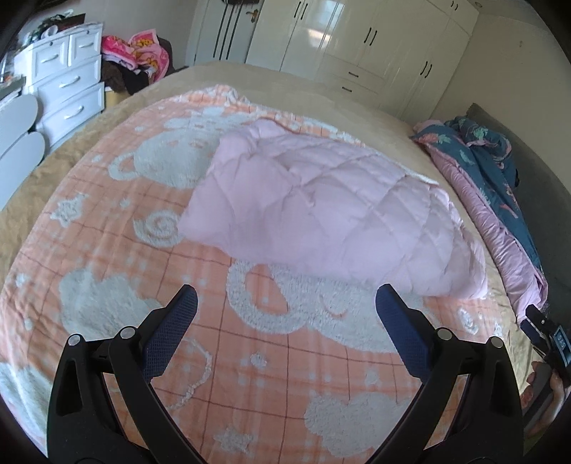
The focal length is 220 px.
What distance separates the spot at (408, 67) from the camera in cm? Tell me briefly.
179.2 cm or so.
From this vantage point, how far off is the spot at (204, 207) in cm? Tell me briefly.
22.3 cm.
Which one is more distant from the lens: the spot at (280, 51) or the spot at (284, 386)? Tell me briefly.
The spot at (280, 51), I'd say.
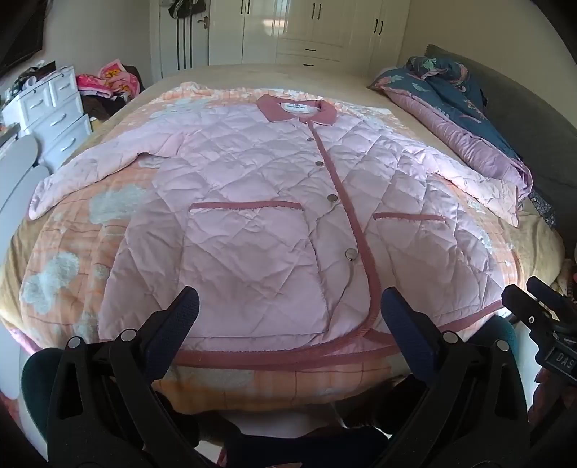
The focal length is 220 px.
What distance separates the spot at (224, 212) from the camera in cm? Tell me briefly.
26.6 cm or so.
From this vantage point, how far off is the spot at (452, 258) in cm? Tell me briefly.
25.0 cm.
Which one is more distant from the lens: the spot at (302, 73) or the spot at (322, 386)? Tell me briefly.
The spot at (302, 73), I'd say.
